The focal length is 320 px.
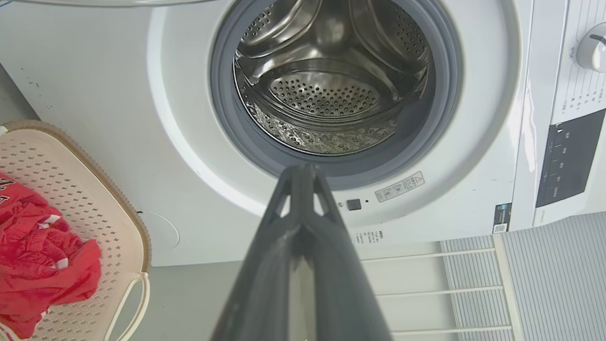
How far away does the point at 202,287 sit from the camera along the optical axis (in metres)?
0.942

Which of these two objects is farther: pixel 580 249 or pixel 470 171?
pixel 580 249

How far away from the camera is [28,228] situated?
39.6 centimetres

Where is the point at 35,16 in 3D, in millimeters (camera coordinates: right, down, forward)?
(-353, -202, 409)

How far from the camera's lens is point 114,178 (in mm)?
564

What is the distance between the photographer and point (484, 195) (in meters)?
0.513

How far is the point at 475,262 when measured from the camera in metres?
1.745

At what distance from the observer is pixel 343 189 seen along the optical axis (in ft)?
1.819

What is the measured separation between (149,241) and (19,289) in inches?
6.91

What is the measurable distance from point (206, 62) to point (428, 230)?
450 mm

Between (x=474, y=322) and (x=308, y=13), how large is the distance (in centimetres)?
172.5

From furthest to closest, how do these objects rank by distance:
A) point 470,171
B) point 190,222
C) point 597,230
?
1. point 597,230
2. point 190,222
3. point 470,171

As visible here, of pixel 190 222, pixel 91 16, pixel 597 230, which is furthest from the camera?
pixel 597 230

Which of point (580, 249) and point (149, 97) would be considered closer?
point (149, 97)

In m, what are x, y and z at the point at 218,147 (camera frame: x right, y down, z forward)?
(-0.138, -0.037, 0.526)

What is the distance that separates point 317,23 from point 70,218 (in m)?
0.633

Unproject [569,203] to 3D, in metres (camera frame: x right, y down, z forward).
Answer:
(0.448, 0.057, 0.530)

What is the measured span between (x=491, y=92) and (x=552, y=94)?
0.079 meters

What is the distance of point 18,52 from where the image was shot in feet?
1.450

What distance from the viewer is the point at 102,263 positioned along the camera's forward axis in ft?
1.772

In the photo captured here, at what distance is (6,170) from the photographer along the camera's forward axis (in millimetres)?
443

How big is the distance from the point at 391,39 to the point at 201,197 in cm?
54.3

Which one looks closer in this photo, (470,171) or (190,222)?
(470,171)
